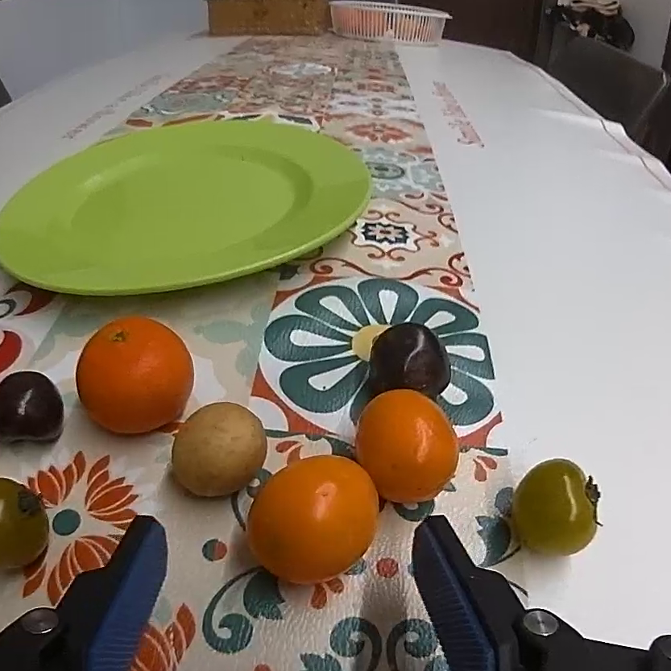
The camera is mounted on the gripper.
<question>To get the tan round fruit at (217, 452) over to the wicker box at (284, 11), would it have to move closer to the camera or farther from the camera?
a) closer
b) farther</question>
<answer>b) farther</answer>
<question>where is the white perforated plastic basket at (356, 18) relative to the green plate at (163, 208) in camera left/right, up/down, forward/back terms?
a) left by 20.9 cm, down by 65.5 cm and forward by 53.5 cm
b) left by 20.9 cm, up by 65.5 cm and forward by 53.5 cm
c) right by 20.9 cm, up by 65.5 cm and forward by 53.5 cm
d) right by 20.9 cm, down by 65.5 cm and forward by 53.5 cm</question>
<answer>c) right by 20.9 cm, up by 65.5 cm and forward by 53.5 cm</answer>
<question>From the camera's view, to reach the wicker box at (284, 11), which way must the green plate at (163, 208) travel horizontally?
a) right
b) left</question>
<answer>a) right</answer>
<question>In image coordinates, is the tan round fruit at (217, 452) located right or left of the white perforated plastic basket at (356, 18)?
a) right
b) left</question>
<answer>b) left</answer>
